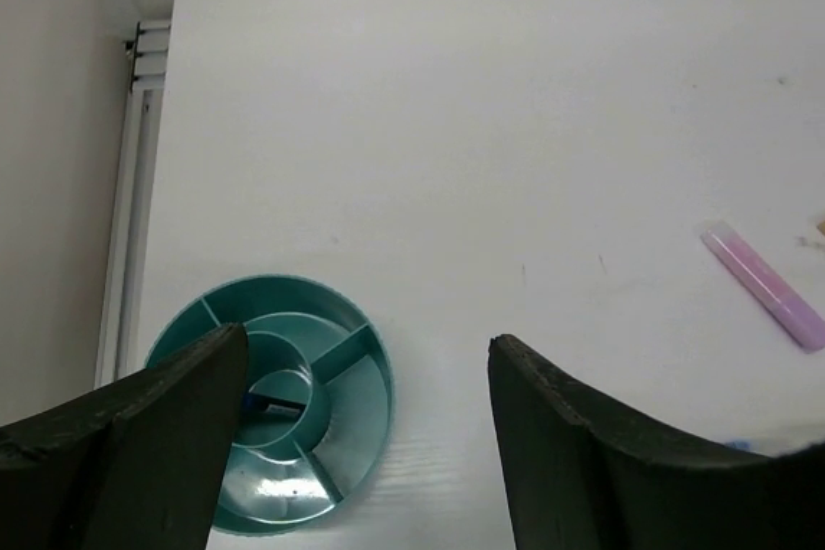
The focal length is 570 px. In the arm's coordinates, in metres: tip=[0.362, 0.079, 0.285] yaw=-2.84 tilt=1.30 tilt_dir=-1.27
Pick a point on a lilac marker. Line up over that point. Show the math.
Lilac marker: at (792, 311)
Going straight down, the gripper lands at: (383, 457)
Error right in the image ~ 0.308 m
Error up in the image ~ 0.107 m
Image right, in the arm's axes = (cos(yaw), sin(yaw)) = (cos(-2.84), sin(-2.84)) = (-0.955, -0.297)
Image up, in the arm's axes = (-sin(yaw), cos(yaw)) = (0.297, -0.955)
Move = error right * image right + error up * image up = 0.308 * (-0.955, -0.297) + 0.107 * (0.297, -0.955) = (-0.262, -0.194) m
Target = tip + move = (0.362, 0.079) + (-0.262, -0.194) = (0.100, -0.115) m
Length of the move = sqrt((-0.262)**2 + (-0.194)**2) = 0.326 m
Lined up to begin with (within 0.02 m)? 0.326 >= 0.02, so no
